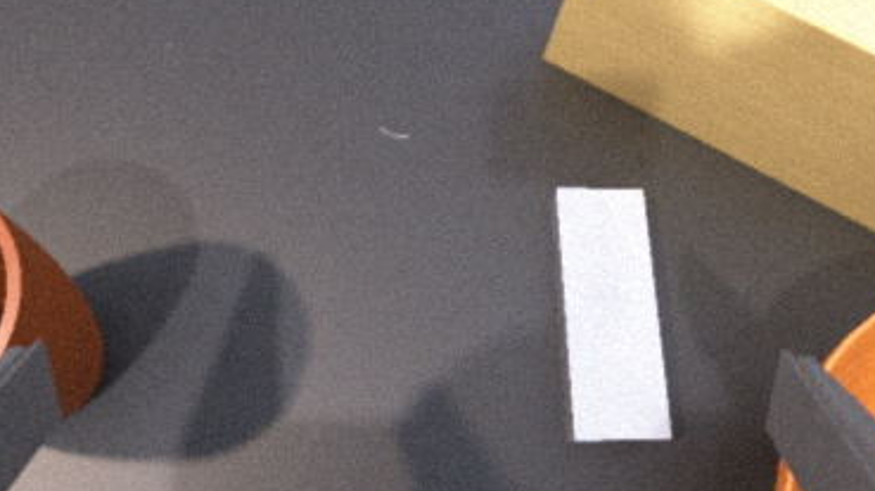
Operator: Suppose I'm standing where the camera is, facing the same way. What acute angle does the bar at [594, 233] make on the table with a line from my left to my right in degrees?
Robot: 89
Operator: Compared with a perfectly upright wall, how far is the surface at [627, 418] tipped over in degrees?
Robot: 90
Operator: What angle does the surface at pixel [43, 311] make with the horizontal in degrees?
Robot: 88
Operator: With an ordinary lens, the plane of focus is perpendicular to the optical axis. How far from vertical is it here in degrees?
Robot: 72
